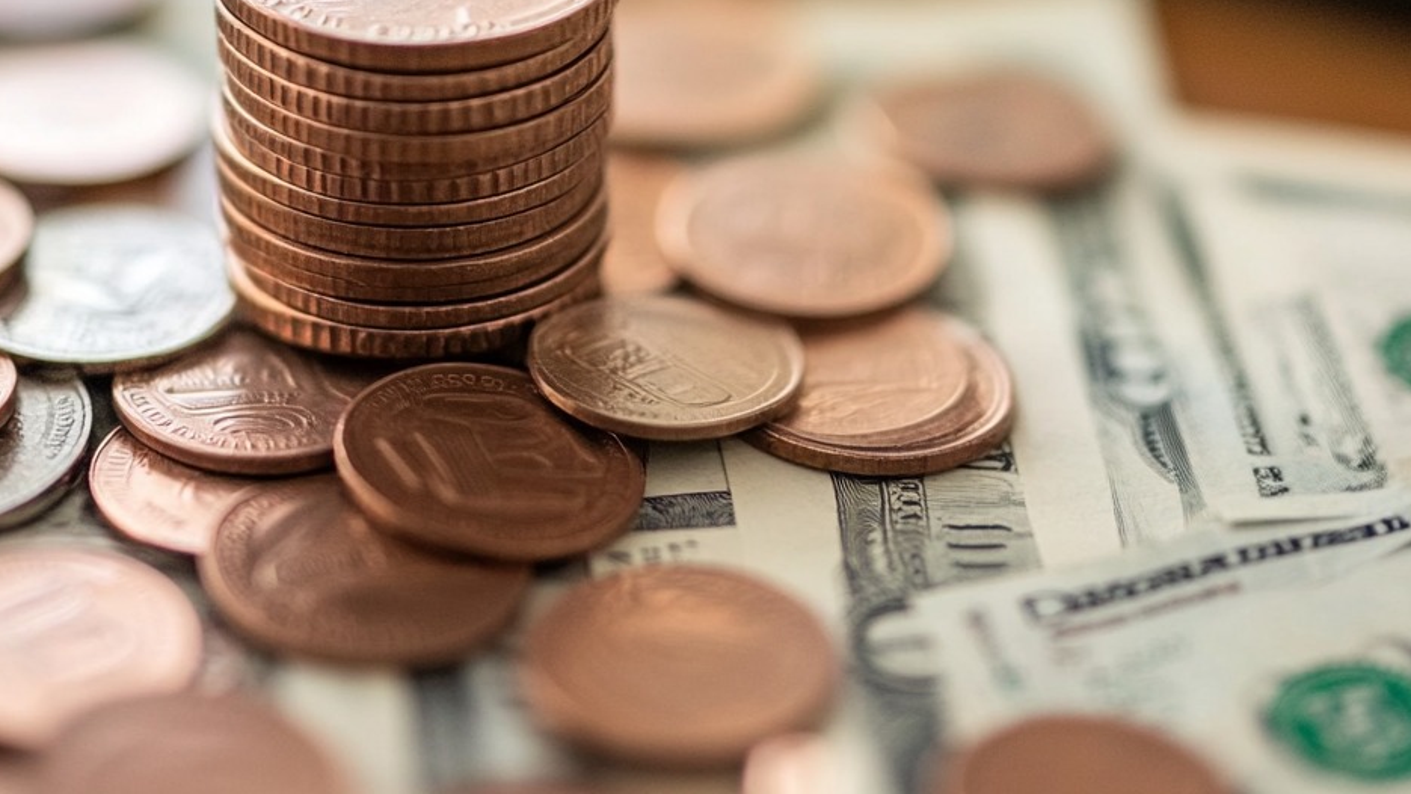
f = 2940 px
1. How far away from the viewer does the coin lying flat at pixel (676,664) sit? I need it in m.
~0.151 m
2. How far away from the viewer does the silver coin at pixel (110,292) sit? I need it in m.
~0.176 m
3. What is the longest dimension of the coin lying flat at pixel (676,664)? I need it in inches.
~0.6 in
